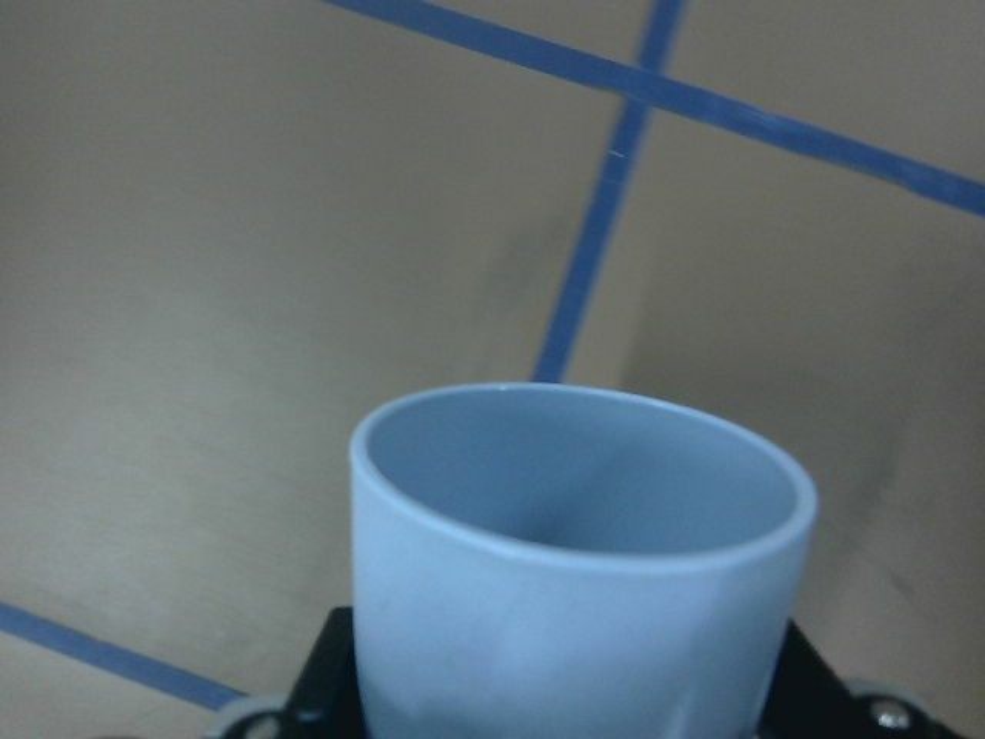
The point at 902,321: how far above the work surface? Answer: 0 millimetres
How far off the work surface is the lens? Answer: 236 millimetres
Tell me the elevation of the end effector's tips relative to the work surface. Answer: 78 millimetres
